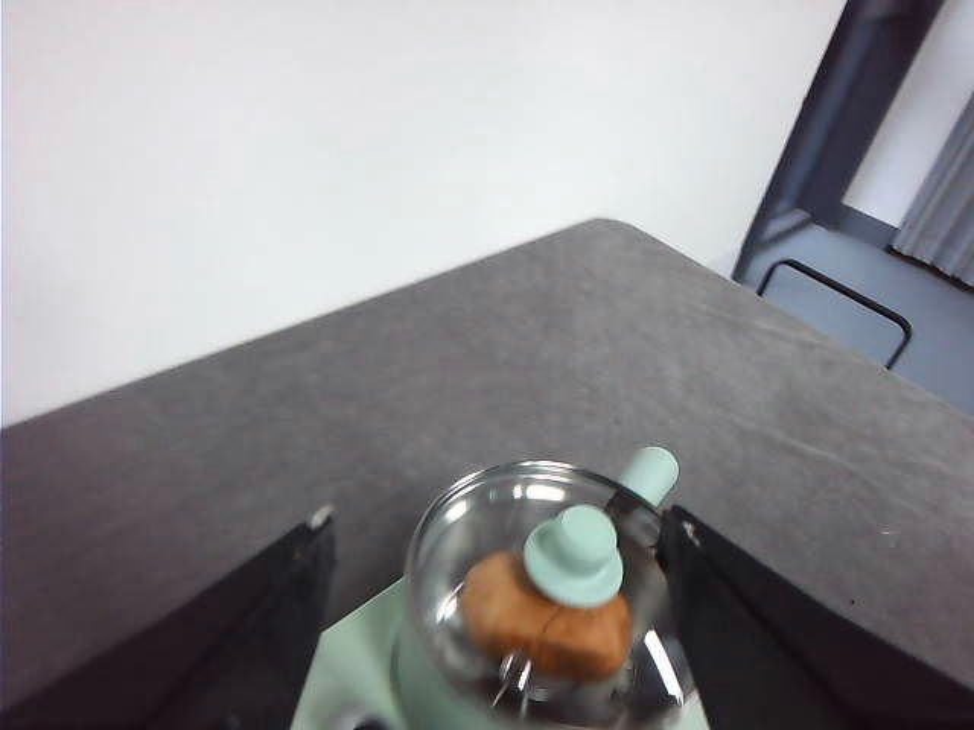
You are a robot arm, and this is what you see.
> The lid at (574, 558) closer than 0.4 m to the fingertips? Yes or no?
yes
